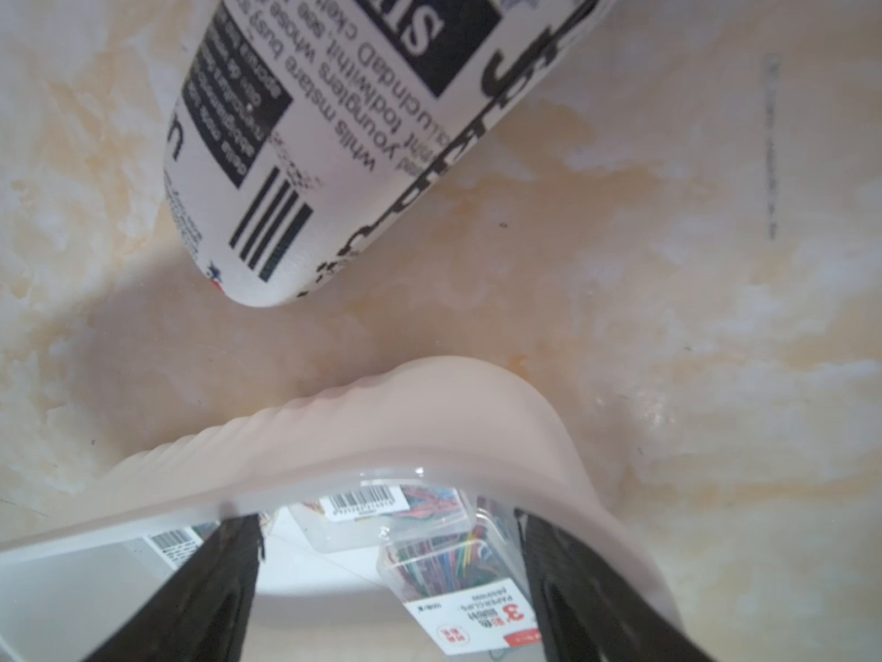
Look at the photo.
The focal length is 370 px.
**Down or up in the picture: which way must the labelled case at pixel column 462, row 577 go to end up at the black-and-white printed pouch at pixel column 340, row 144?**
Up

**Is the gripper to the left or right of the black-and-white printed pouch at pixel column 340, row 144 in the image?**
Right

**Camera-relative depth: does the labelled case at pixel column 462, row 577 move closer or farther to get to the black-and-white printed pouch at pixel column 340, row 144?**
Closer

